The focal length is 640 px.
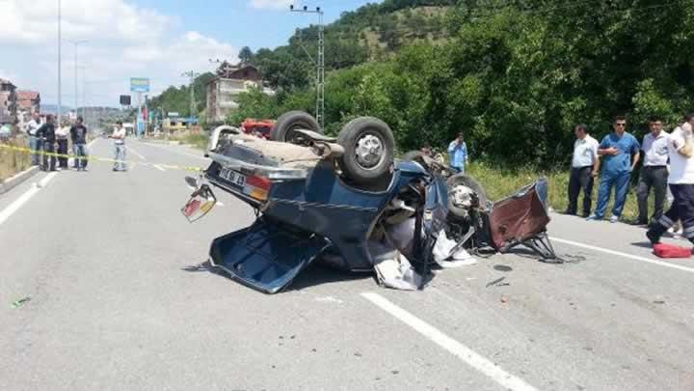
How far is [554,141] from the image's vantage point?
66.5ft

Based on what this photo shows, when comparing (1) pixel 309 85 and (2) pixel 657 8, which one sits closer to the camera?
(2) pixel 657 8

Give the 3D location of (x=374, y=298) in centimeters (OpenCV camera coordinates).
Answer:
(24, 90, 561)

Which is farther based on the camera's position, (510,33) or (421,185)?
(510,33)

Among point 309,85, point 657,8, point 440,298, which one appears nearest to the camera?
point 440,298

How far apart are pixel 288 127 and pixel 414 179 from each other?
1598 millimetres

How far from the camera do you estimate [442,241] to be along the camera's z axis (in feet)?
23.0

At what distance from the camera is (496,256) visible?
24.2 ft

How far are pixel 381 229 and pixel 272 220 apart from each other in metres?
1.09

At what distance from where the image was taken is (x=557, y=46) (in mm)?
19000

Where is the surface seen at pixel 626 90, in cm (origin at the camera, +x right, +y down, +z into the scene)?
(811, -305, 1864)

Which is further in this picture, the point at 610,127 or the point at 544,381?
the point at 610,127

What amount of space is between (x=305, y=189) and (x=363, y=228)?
732mm

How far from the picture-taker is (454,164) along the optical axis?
15336mm

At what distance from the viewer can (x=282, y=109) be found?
60.5m

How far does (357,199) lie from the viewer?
5832 millimetres

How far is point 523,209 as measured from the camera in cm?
733

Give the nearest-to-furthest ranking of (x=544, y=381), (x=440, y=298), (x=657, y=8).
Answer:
(x=544, y=381) → (x=440, y=298) → (x=657, y=8)

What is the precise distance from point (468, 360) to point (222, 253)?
3.09 metres

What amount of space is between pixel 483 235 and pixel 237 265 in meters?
2.93

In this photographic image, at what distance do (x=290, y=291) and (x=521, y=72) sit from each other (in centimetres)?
1613

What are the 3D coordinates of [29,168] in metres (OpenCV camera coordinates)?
(-9.38, -0.80, 18.95)

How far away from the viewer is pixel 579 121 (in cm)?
1859
